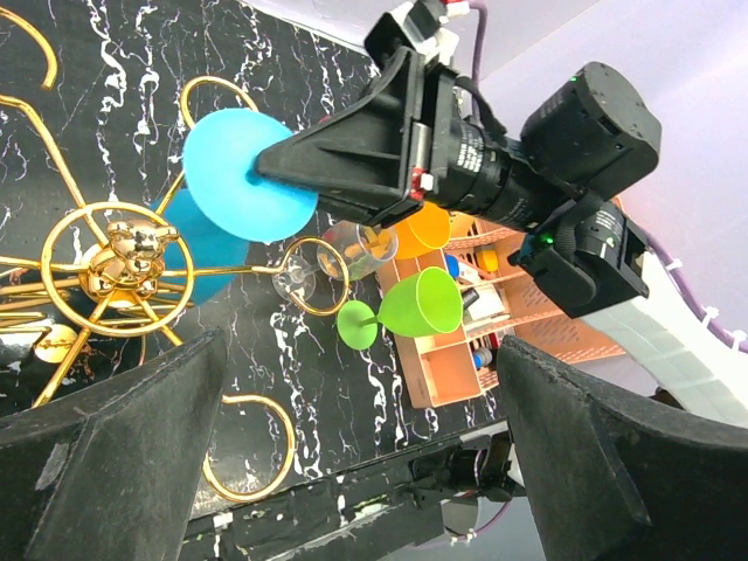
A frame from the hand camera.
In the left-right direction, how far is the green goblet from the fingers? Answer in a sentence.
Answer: Seen from the wrist camera, the green goblet is offset from the fingertips by 7.2 cm to the right.
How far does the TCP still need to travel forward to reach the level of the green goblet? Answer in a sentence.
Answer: Projected onto the approach axis, the distance from the fingertips to the green goblet comes to 27.4 cm.
